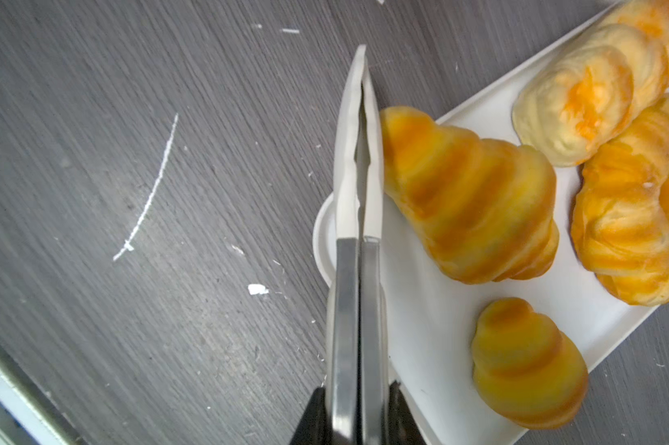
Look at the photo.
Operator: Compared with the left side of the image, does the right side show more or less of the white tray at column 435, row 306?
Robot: More.
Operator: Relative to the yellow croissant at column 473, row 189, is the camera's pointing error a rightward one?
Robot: No.
